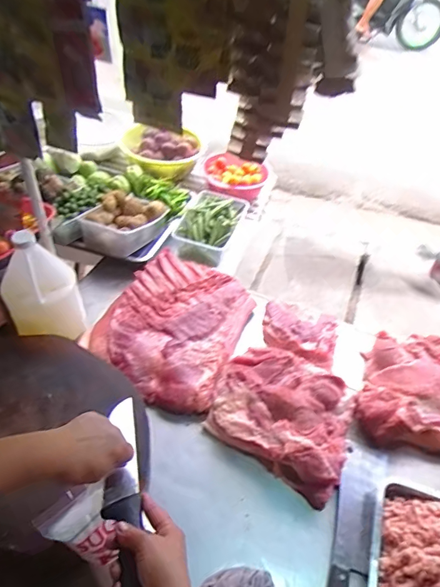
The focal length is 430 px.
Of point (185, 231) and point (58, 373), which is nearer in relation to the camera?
point (58, 373)

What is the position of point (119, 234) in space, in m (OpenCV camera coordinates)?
(-0.251, -0.146, 1.083)

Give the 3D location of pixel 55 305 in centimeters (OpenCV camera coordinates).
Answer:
(-32.2, 2.3, 85.1)

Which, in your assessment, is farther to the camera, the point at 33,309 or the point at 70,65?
the point at 33,309

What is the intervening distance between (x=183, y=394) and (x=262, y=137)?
1.693ft

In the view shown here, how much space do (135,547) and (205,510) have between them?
30.0cm

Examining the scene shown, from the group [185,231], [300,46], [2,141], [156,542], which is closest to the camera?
[156,542]

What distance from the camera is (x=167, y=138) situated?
1.44 m

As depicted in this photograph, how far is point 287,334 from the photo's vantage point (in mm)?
969

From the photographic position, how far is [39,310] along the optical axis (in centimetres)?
84.9

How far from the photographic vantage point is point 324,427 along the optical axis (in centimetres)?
80.4

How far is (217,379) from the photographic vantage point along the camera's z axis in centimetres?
89.9

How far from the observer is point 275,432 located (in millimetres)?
805

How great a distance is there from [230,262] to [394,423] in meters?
0.62

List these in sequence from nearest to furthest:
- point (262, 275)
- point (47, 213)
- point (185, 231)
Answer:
point (47, 213)
point (185, 231)
point (262, 275)

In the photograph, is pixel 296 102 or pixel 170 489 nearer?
pixel 296 102

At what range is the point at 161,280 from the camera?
105.8 centimetres

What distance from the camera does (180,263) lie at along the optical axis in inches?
43.22

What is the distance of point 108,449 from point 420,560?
50.1 cm

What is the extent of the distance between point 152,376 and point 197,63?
59.2cm

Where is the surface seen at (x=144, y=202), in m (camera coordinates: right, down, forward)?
(-0.217, -0.260, 1.238)

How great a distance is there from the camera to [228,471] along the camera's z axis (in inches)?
31.91

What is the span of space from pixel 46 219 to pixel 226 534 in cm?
77.3
